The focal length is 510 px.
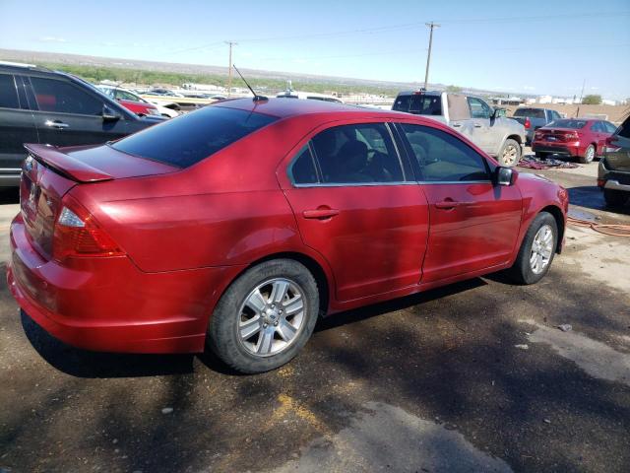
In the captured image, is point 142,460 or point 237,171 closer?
point 142,460

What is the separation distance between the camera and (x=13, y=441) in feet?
7.94

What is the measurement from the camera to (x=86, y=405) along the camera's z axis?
2.73 metres

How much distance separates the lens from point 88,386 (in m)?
2.91

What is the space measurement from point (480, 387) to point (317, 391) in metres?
1.02

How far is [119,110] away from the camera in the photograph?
714 centimetres

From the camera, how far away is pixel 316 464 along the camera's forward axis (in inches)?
94.9

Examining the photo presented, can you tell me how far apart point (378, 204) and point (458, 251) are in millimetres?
1004

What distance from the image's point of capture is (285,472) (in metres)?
2.34

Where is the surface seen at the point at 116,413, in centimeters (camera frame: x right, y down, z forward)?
(-104, 93, 269)

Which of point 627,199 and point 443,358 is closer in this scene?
point 443,358

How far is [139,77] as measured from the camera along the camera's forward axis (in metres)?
8.16

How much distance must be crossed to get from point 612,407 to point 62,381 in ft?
10.6

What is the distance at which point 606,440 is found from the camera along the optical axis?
272 centimetres

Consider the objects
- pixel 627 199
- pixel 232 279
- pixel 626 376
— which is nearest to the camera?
pixel 232 279

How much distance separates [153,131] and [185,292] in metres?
1.50

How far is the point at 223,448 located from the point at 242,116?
6.78 feet

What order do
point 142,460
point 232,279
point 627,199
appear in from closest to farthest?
point 142,460 → point 232,279 → point 627,199

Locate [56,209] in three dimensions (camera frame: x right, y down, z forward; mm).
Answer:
(-1316, -138, 2609)

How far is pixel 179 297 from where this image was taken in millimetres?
2693

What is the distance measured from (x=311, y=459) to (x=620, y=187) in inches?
322

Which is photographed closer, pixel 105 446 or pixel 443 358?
pixel 105 446

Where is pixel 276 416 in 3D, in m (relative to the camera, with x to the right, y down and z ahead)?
(-0.21, 0.97, 2.75)
